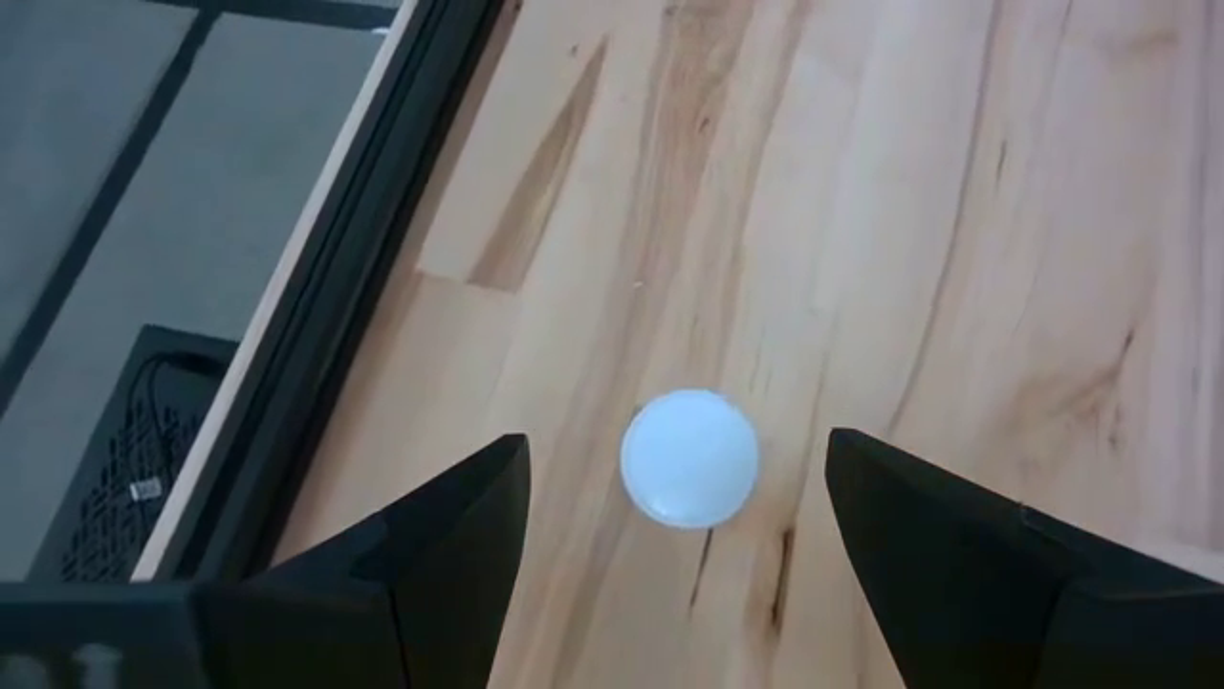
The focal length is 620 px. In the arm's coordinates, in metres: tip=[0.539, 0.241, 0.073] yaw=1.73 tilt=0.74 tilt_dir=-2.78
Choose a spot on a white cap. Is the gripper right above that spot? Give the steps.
White cap: pixel (691, 460)
Going straight down, the gripper lands at: (677, 461)
Offset right in the picture ≈ 0.002 m
Offset up in the picture ≈ 0.001 m
Picture right, in the arm's axes = (cos(yaw), sin(yaw)) = (cos(1.73), sin(1.73)) = (-0.159, 0.987)
Picture up, in the arm's axes = (-sin(yaw), cos(yaw)) = (-0.987, -0.159)
Move = offset right × picture right + offset up × picture up = 0.002 × (-0.159, 0.987) + 0.001 × (-0.987, -0.159) = (-0.001, 0.002) m
Target = tip + move = (0.539, 0.241) + (-0.001, 0.002) = (0.538, 0.243) m
Length of the move = √((-0.001)² + 0.002²) = 0.002 m
Lined up (within 0.02 m)? 0.002 < 0.02, so yes
